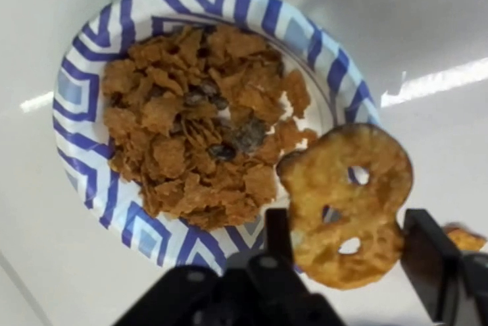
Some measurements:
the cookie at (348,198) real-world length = 5.6 cm.
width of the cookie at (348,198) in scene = 4.0 cm.
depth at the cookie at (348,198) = 15.8 cm.
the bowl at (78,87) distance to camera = 21.0 cm.
